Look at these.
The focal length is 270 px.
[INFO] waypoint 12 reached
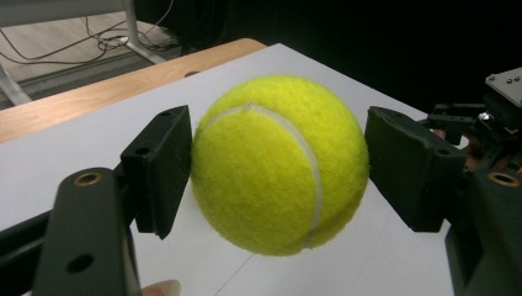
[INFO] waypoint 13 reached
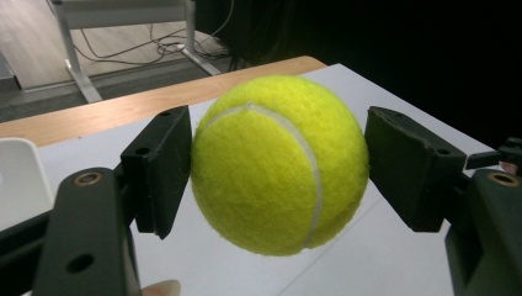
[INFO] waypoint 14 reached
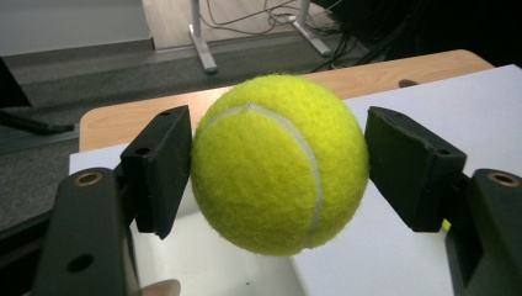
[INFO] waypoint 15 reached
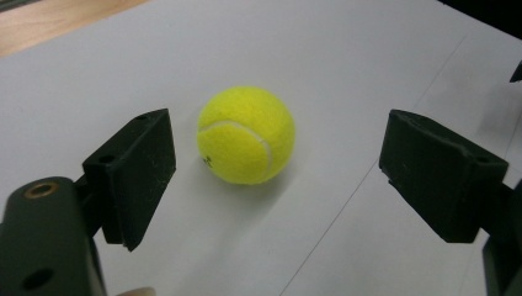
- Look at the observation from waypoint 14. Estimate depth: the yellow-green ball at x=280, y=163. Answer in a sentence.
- The yellow-green ball at x=280, y=163 sits 83mm from the camera.
